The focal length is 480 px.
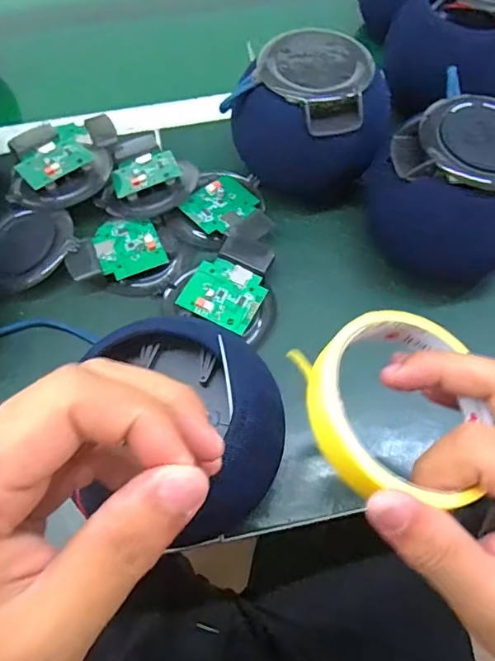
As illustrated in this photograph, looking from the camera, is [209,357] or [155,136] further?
[155,136]

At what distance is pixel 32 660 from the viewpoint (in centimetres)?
13.2

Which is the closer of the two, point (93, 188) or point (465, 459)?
point (465, 459)

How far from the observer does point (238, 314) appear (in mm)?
377

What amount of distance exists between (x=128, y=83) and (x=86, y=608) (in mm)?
668

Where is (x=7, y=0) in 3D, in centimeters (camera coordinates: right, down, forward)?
(-29.0, -39.9, 58.1)

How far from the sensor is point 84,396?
13.9 cm

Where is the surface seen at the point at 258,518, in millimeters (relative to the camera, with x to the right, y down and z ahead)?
(7, 126, 323)

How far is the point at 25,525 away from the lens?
16.6 cm

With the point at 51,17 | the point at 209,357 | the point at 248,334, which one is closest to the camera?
the point at 209,357

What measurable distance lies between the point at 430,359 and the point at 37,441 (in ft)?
0.534

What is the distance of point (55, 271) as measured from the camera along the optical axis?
15.71 inches

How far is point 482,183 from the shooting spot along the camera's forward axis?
0.328 metres

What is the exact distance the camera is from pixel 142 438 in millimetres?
145

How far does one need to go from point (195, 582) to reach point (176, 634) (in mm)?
48

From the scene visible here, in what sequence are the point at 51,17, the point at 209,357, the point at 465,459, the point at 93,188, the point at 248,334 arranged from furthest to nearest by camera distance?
1. the point at 51,17
2. the point at 93,188
3. the point at 248,334
4. the point at 209,357
5. the point at 465,459

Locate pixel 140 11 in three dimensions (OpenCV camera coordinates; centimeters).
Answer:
(-14.1, -41.9, 63.1)

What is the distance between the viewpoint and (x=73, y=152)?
44.1 cm

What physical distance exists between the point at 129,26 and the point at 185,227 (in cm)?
38.9

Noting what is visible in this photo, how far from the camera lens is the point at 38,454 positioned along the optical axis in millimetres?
133

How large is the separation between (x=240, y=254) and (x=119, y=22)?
0.446 meters

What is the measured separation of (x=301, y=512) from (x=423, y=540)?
0.154 meters

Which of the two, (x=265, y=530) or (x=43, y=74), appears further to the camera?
(x=43, y=74)
